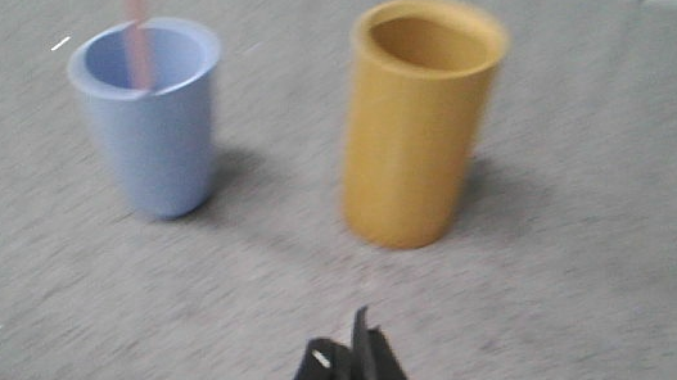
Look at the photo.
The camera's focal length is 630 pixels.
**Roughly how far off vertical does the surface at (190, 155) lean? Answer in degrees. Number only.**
7

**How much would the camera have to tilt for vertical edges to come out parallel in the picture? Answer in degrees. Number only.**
43

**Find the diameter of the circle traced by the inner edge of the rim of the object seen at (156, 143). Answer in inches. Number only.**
2.9

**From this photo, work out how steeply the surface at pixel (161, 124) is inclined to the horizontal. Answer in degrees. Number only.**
85

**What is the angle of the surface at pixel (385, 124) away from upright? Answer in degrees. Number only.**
1

